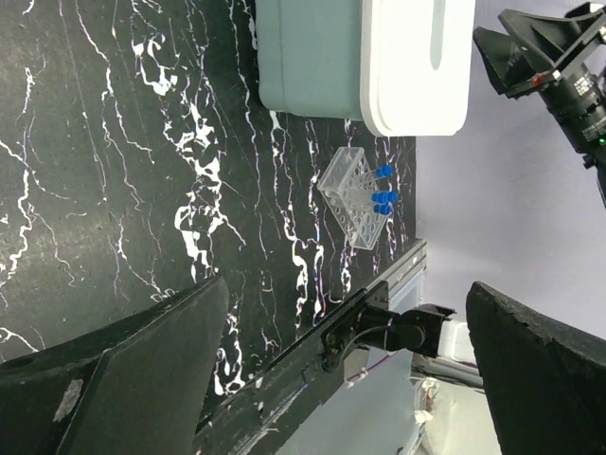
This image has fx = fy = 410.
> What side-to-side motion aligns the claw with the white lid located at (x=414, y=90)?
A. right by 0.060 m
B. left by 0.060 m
A. right by 0.060 m
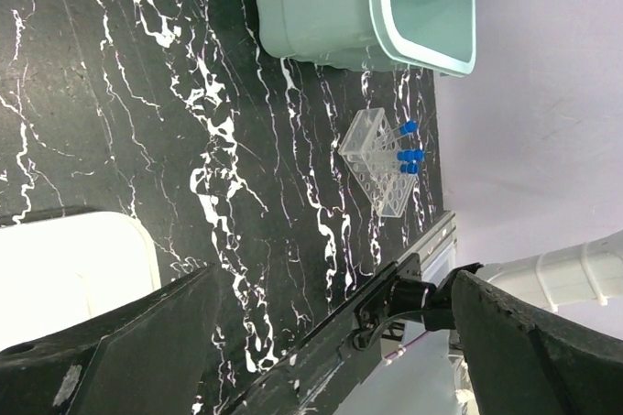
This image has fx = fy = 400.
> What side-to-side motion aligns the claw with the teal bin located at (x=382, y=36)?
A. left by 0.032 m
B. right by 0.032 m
B. right by 0.032 m
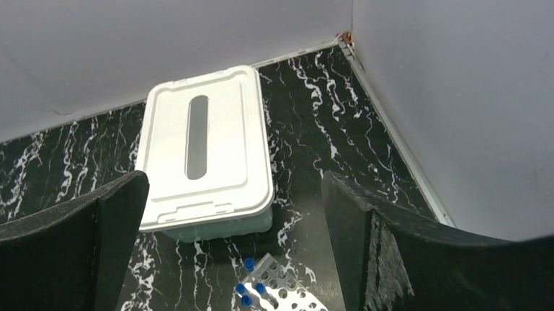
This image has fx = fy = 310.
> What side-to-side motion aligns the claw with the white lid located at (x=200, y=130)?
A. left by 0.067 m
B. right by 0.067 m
A. left by 0.067 m
